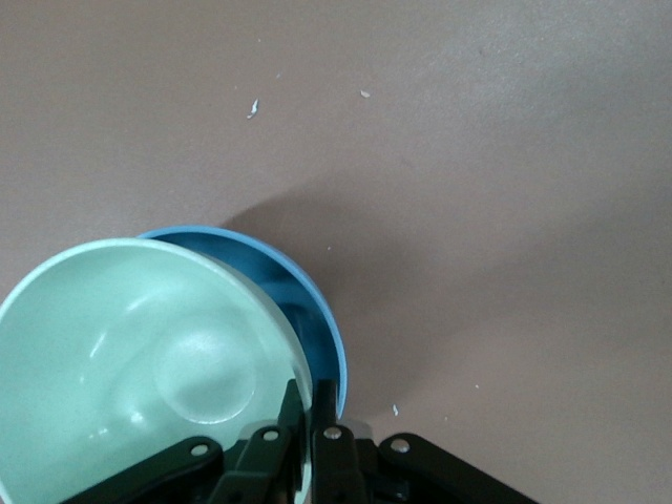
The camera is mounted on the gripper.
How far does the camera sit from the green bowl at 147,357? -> 19.6 centimetres
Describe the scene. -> A pale mint-green bowl sits at the lower left, partly covering a blue bowl, with a black gripper at its rim. The surface around them is a plain brownish-grey with a few small white flecks, and a soft shadow falls to the right of the bowls.
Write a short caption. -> A black gripper holds the rim of a pale green bowl over a blue one.
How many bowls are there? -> There are two bowls.
